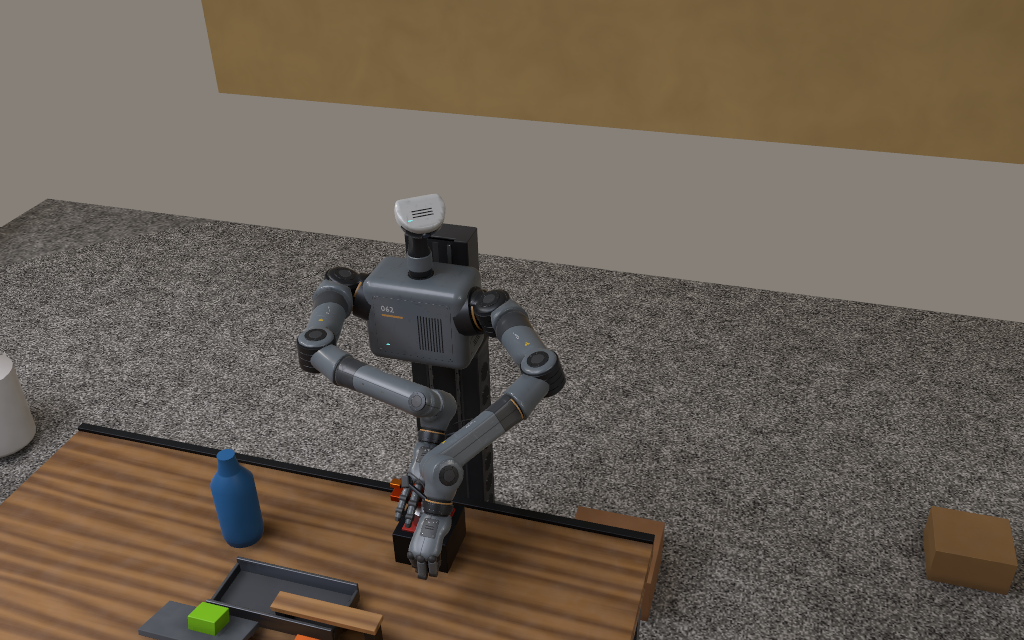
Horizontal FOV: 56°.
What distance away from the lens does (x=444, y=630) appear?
205.0 cm

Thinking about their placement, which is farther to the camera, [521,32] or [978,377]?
[521,32]

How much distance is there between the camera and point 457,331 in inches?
97.23

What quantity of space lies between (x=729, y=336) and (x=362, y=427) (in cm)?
176.7

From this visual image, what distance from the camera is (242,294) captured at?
4924mm

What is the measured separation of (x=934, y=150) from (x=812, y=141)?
0.762 m

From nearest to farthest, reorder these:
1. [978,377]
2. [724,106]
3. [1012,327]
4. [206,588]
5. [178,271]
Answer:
1. [206,588]
2. [978,377]
3. [1012,327]
4. [178,271]
5. [724,106]

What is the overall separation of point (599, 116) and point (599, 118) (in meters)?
0.015

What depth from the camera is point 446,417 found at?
7.117ft

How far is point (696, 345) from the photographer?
4451 millimetres

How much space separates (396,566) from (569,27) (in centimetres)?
502.3

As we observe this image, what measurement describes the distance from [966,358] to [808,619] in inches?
71.44

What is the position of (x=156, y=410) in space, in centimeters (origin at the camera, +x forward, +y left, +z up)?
(411.4, 152.8, -38.9)

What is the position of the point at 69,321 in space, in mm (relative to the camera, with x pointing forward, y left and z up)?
(4736, 2189, -7)

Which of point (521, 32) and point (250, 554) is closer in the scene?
point (250, 554)

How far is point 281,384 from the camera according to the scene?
167.55 inches

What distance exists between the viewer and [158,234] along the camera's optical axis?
5515 millimetres

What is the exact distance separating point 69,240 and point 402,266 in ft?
12.158

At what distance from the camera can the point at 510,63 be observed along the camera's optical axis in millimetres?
6740

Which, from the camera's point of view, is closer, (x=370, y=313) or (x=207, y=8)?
(x=370, y=313)

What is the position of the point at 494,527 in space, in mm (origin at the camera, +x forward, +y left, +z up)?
(2305, 42, -500)

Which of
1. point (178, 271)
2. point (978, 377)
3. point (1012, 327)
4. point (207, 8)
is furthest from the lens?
point (207, 8)

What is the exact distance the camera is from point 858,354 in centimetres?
436.4
